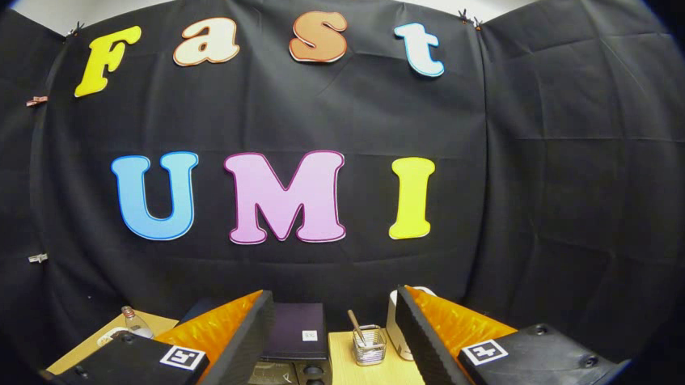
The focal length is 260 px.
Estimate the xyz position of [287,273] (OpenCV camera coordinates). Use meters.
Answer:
(-0.167, 0.287, 0.768)

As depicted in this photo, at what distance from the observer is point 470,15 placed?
0.976 meters

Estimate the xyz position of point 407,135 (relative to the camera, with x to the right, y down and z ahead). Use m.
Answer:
(0.214, -0.214, 0.839)

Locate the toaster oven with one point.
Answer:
(295,352)

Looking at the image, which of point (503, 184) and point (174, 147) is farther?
point (503, 184)

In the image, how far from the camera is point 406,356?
0.540m

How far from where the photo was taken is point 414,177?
2.768 ft

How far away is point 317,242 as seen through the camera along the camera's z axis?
0.784m

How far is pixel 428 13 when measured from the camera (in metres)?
0.853

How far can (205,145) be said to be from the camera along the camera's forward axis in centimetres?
69.2

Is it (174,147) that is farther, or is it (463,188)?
(463,188)

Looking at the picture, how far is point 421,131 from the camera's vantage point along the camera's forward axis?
85.4 cm

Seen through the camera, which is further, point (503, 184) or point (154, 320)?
point (503, 184)

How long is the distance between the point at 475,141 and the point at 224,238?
96.6cm

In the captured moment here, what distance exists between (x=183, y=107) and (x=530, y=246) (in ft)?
4.282

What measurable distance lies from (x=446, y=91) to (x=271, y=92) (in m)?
0.628

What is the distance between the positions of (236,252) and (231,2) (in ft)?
3.238

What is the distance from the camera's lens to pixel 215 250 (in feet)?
2.364
